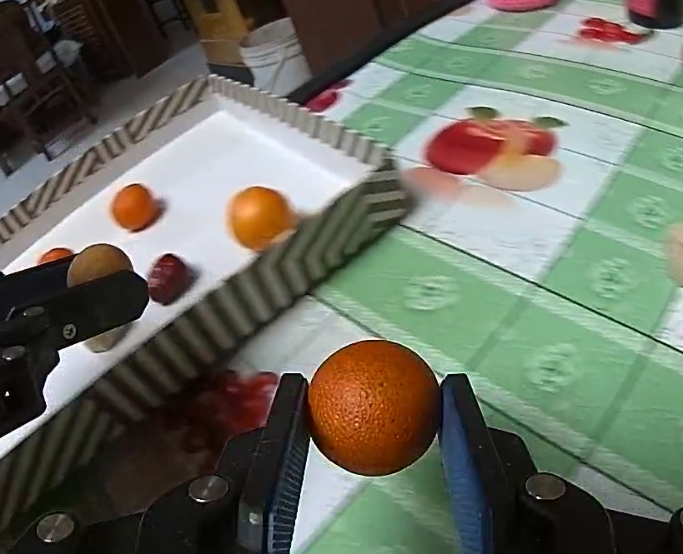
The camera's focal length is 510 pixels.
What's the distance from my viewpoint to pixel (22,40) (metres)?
about 2.429 meters
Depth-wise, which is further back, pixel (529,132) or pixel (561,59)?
pixel (561,59)
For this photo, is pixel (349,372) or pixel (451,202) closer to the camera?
pixel (349,372)
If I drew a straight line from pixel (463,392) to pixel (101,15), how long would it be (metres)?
about 3.896 meters
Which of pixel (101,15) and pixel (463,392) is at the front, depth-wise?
pixel (463,392)
